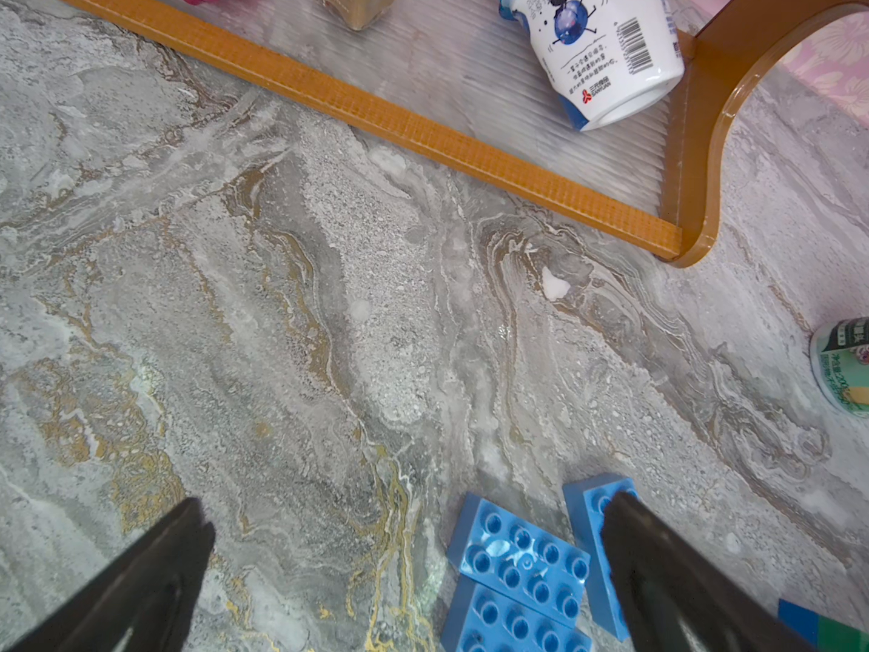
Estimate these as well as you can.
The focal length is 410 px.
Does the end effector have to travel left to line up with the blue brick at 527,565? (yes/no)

No.

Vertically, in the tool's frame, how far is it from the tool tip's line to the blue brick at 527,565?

4.4 inches down.

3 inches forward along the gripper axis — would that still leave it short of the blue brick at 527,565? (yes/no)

No.

